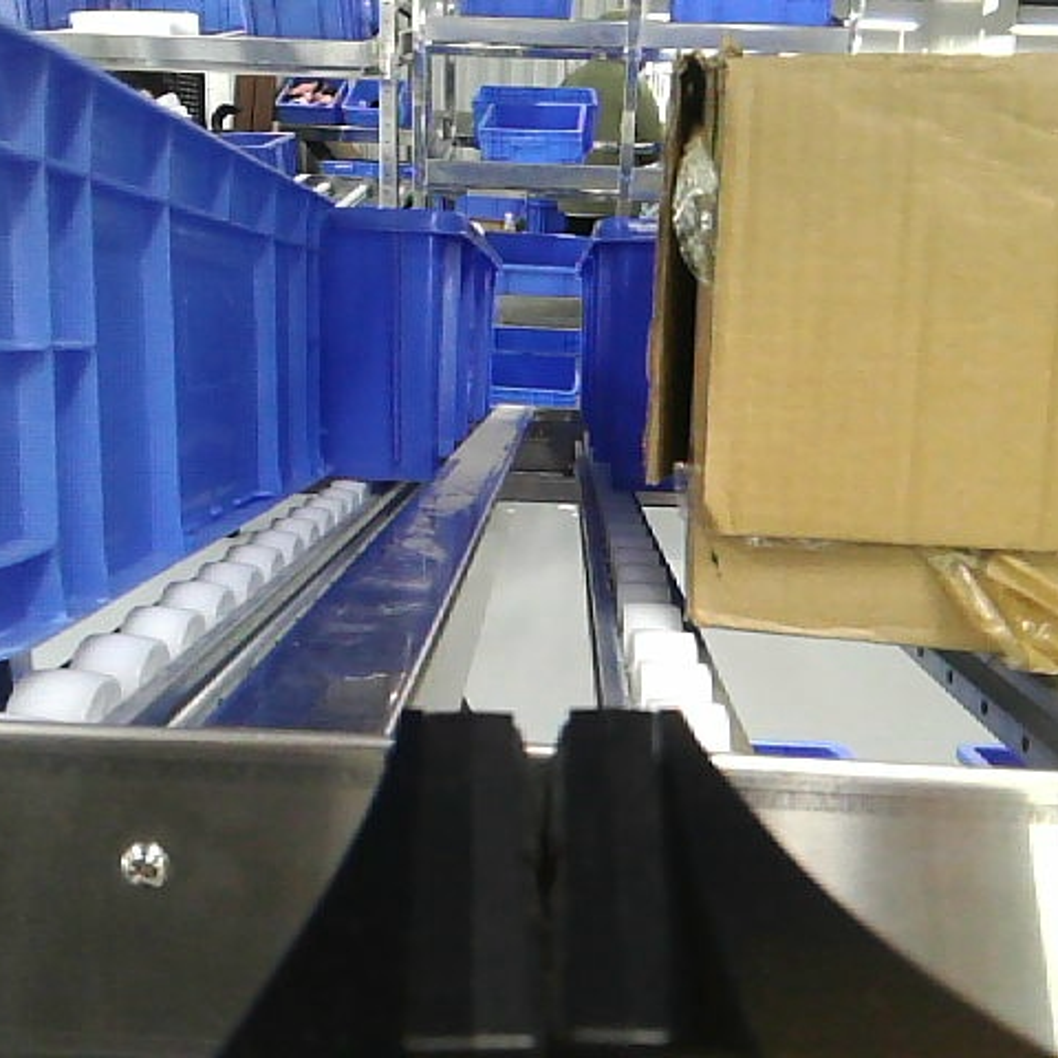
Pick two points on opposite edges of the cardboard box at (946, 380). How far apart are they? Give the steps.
Actual span ≈ 18.5 cm
Endpoints: (946, 58), (946, 646)
Apparent span = 646 - 58 = 588 px
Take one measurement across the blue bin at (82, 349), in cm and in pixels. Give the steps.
Actual span ≈ 15.7 cm
Endpoints: (82, 65), (82, 613)
Apparent span = 613 - 65 = 548 px
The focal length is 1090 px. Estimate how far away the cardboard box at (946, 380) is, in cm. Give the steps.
Distance = focal length · actual span / apparent span = 1090 · 18.5 / 588 = 34.3 cm
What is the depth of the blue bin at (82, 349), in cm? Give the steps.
Distance = focal length · actual span / apparent span = 1090 · 15.7 / 548 = 31.2 cm
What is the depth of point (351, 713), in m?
0.269
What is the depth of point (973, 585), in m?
0.348
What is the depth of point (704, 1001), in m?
0.075
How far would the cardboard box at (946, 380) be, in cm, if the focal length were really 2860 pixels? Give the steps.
Distance = focal length · actual span / apparent span = 2860 · 18.5 / 588 = 90.0 cm
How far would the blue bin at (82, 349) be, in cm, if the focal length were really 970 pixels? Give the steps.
Distance = focal length · actual span / apparent span = 970 · 15.7 / 548 = 27.8 cm
